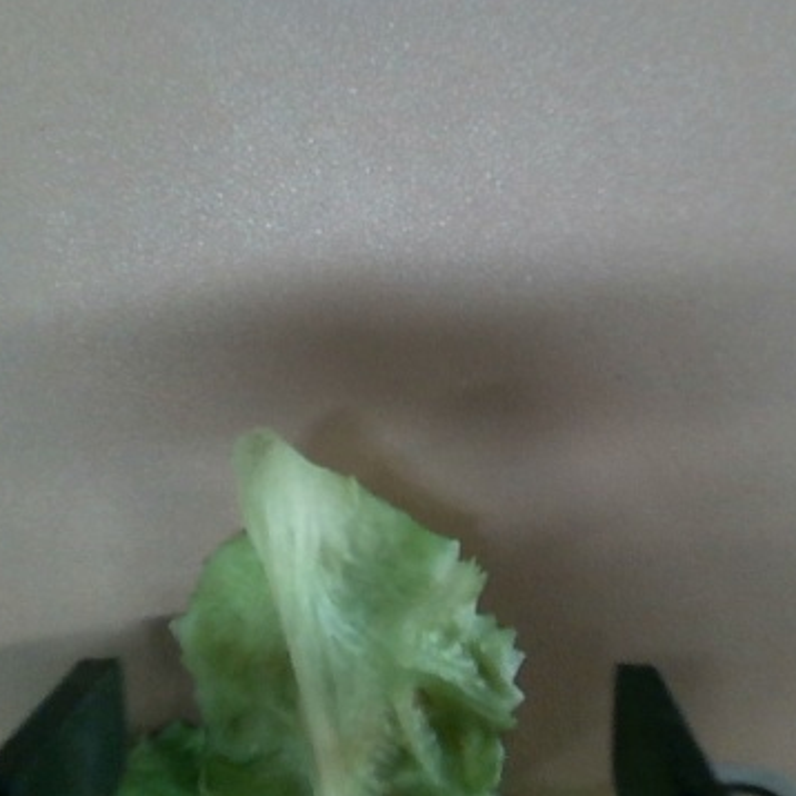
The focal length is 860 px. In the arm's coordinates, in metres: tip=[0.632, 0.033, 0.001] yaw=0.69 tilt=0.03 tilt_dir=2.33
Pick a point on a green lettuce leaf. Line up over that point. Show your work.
Green lettuce leaf: at (336, 772)
Where the gripper would land: (377, 688)
Error right in the image ≈ -0.005 m
Error up in the image ≈ -0.003 m
Image right, in the arm's axes = (cos(yaw), sin(yaw)) = (cos(0.69), sin(0.69)) = (0.771, 0.637)
Image up, in the arm's axes = (-sin(yaw), cos(yaw)) = (-0.637, 0.771)
Move = error right × image right + error up × image up = -0.005 × (0.771, 0.637) + (-0.003) × (-0.637, 0.771) = (-0.002, -0.005) m
Target = tip + move = (0.632, 0.033) + (-0.002, -0.005) = (0.630, 0.028) m
Length of the move = √((-0.002)² + (-0.005)²) = 0.005 m
Lined up to begin with (within 0.02 m)? 0.005 < 0.02, so yes
